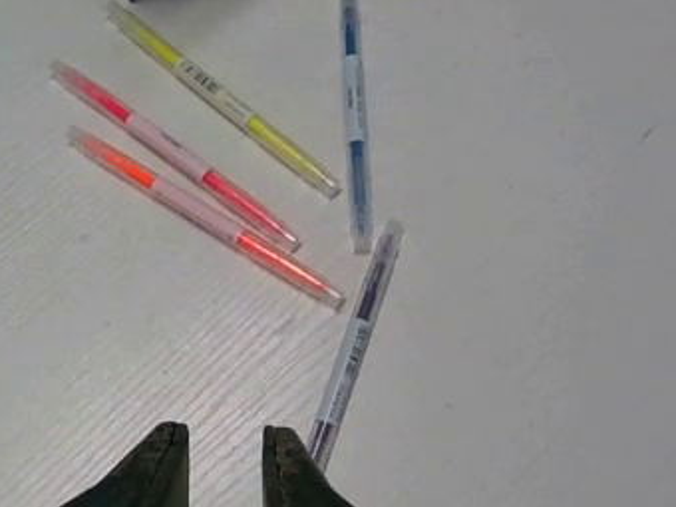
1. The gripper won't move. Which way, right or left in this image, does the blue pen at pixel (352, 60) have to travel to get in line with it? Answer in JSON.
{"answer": "left"}
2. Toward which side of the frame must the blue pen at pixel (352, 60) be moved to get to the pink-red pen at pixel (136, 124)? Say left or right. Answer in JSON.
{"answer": "left"}
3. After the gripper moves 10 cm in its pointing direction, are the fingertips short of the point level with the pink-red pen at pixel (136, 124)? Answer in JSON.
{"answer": true}
